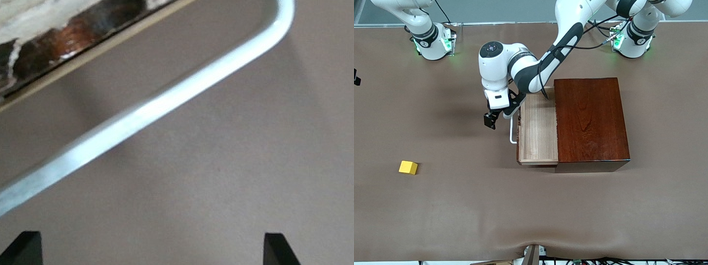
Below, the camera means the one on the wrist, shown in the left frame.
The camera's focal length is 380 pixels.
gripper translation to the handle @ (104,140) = left 0.01 metres, then up 0.05 metres, then back 0.03 metres
